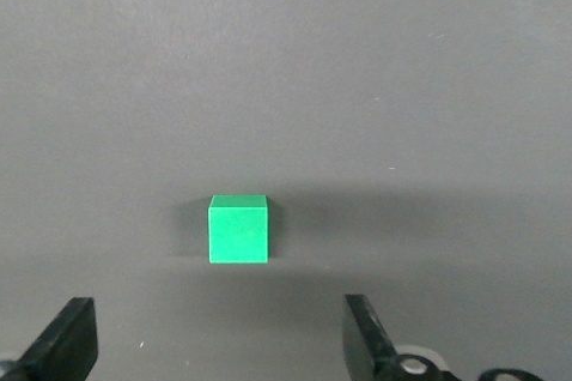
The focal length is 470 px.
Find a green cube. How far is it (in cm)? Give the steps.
Pixel: (237, 216)
Opposite edges: (210, 229), (267, 229)
Span in pixels = 267 - 210 = 57 px
Actual span ~ 3.4 cm
Depth = focal length * actual span / span in pixels = 470 * 3.4 / 57 = 28.0 cm
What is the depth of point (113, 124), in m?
0.302
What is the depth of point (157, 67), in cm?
29.8
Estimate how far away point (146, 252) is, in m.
0.313
